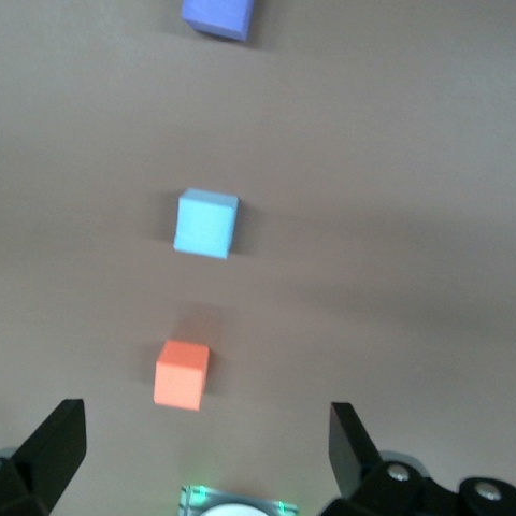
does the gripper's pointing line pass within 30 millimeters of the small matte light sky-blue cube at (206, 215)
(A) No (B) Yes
(A)
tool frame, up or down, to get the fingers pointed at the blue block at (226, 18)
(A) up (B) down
(A)
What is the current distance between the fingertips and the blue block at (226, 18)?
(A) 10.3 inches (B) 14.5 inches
(B)
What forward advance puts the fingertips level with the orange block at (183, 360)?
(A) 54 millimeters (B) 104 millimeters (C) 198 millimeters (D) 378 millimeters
(D)
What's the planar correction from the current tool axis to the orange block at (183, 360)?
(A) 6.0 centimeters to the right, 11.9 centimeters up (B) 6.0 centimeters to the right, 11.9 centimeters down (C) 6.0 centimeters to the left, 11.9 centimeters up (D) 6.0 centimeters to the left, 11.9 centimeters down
(D)
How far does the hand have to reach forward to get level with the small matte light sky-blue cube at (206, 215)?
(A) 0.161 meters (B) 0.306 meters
(B)
